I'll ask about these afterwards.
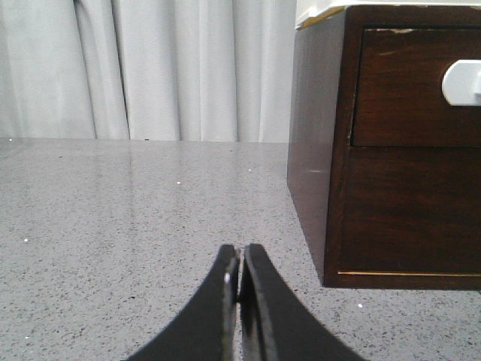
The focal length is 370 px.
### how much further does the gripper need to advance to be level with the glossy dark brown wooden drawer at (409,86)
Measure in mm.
157 millimetres

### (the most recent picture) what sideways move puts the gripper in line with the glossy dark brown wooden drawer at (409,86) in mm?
117 millimetres to the right

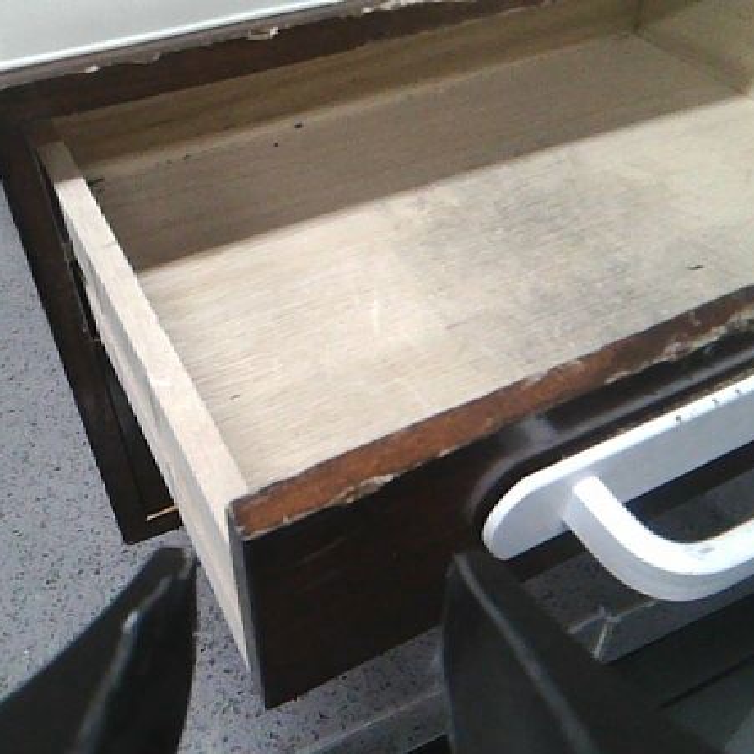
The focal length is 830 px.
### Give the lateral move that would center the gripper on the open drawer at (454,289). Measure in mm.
53 millimetres to the right

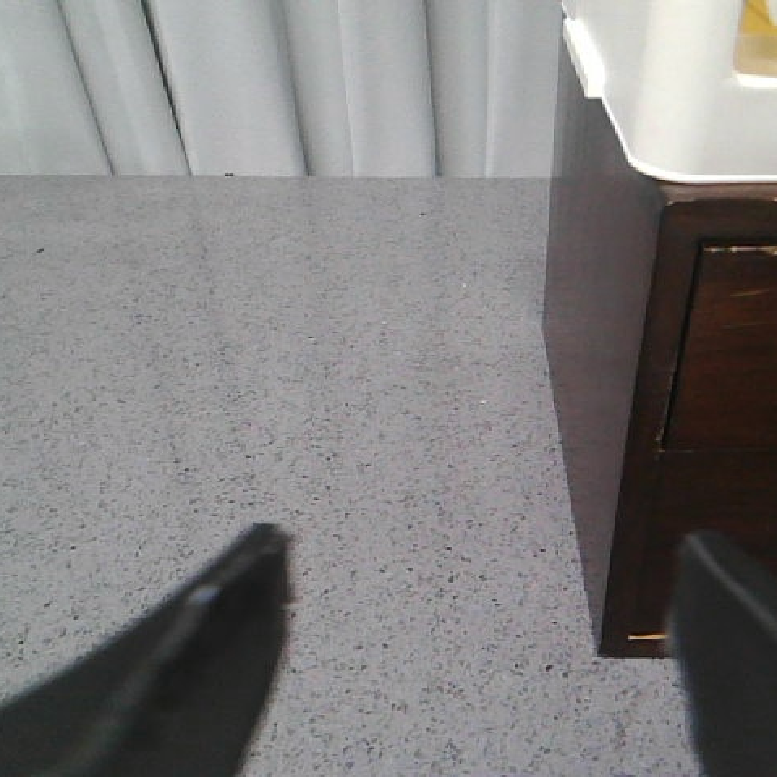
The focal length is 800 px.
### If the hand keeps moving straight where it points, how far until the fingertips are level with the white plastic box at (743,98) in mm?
124 millimetres

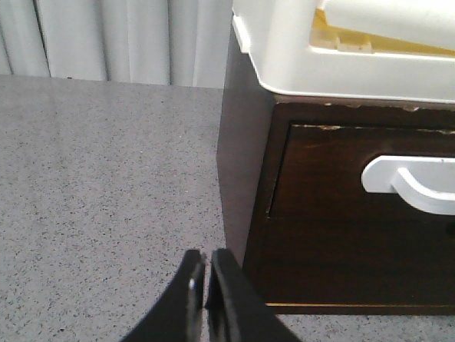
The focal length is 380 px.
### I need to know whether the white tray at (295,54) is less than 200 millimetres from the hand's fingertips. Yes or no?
yes

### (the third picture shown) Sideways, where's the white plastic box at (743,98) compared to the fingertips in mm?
70 millimetres to the right

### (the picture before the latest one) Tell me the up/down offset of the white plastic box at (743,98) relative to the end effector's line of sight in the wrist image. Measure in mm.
61 millimetres up

